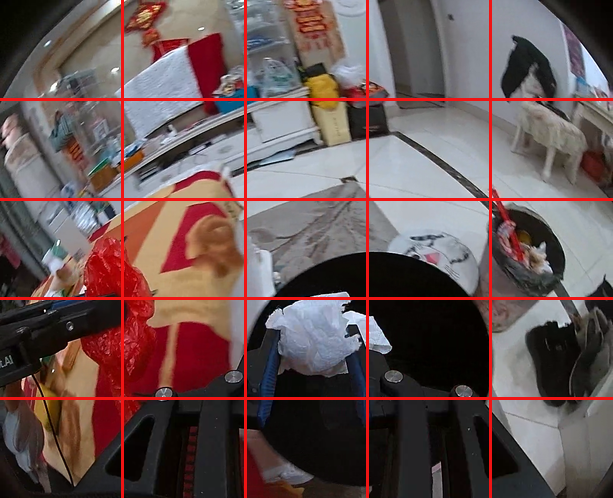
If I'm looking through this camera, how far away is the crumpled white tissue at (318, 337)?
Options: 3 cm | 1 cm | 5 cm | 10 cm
10 cm
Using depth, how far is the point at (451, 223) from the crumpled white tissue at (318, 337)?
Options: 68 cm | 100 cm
100 cm
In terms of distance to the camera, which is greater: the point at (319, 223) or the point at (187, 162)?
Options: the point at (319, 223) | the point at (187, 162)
the point at (187, 162)
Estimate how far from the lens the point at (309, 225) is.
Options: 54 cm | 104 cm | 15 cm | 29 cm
104 cm
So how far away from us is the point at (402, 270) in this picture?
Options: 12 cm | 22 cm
22 cm
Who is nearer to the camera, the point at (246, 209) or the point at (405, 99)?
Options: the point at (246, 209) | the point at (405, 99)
the point at (246, 209)
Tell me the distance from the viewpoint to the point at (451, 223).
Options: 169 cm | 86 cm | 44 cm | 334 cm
86 cm
